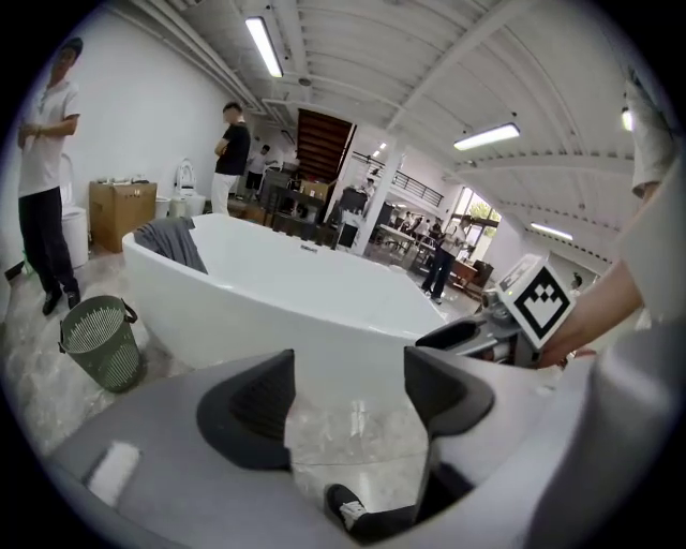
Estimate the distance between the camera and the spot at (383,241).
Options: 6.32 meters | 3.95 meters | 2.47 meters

3.95 meters

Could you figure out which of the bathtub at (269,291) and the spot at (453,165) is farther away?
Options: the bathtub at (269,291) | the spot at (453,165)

the spot at (453,165)

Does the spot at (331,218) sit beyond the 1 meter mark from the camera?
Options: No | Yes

Yes

